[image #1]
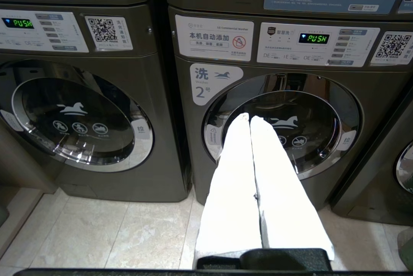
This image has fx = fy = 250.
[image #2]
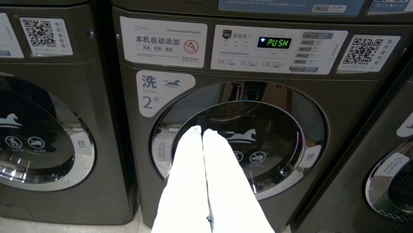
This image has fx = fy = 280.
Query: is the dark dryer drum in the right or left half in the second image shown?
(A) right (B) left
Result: A
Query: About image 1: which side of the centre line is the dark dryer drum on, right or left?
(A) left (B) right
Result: A
